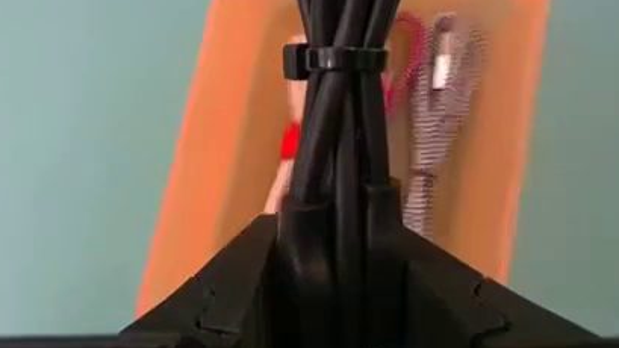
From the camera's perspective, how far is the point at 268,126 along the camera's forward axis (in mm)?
262

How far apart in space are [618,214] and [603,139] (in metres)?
0.038

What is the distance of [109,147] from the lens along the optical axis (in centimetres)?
26.6

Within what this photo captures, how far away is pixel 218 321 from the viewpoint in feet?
0.202

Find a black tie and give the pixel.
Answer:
(332, 61)

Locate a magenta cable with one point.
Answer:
[400,52]

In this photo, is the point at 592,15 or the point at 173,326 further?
the point at 592,15

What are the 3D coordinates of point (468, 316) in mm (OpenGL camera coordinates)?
(20, -18, -65)

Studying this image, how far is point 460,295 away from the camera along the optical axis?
7.1 centimetres

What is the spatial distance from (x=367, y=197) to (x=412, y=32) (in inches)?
7.61

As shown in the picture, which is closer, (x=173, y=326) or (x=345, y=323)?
(x=173, y=326)

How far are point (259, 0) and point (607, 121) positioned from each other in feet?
0.637

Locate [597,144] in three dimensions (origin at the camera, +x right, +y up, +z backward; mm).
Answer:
(145, 15, -255)

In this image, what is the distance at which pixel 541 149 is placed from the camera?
0.256 m

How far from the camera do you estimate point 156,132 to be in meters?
0.266

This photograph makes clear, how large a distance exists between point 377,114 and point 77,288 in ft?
0.751

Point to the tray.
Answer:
(230, 100)

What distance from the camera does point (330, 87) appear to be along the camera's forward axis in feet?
0.277

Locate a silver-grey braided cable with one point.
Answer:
(439,100)

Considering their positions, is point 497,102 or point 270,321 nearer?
point 270,321

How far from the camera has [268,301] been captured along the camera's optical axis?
0.263 feet
